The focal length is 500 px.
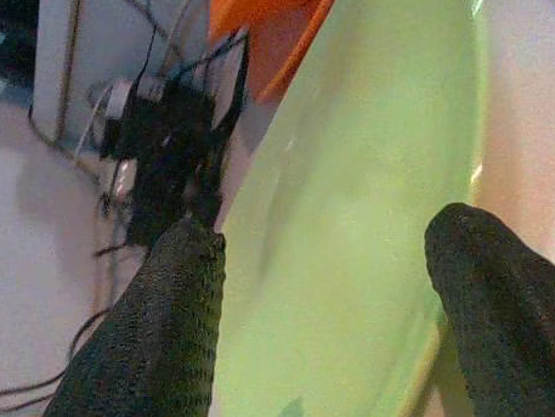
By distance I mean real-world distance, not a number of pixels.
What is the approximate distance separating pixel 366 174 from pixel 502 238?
12.1 centimetres

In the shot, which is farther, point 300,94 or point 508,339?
point 300,94

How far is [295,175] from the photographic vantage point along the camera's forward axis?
0.279m

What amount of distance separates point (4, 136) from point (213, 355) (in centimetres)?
78.0

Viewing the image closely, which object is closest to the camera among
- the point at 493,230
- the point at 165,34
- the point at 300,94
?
the point at 493,230

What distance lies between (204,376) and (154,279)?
0.058ft

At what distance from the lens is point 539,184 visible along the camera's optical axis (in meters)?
0.121

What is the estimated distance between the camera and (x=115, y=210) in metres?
0.639

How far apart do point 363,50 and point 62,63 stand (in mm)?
543

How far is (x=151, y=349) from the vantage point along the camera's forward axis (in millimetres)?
66

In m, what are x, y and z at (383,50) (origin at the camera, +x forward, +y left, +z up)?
(0.210, -0.046, 0.068)

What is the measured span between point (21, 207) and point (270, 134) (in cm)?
52.3

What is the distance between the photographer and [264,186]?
310mm

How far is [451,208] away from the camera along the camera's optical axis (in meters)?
0.102

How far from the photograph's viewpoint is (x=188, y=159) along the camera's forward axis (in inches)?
20.42

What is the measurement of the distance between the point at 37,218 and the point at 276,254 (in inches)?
21.14

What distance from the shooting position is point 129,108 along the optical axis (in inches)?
23.54

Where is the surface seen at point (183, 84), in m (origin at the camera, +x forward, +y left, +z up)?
(0.635, 0.121, 0.160)

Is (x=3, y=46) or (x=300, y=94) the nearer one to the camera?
(x=300, y=94)

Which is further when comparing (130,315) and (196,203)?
(196,203)

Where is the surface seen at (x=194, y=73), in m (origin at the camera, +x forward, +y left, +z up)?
(0.631, 0.106, 0.173)

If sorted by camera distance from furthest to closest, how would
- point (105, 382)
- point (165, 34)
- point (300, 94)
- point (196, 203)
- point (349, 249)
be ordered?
1. point (165, 34)
2. point (196, 203)
3. point (300, 94)
4. point (349, 249)
5. point (105, 382)

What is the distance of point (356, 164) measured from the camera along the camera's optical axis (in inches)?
8.47
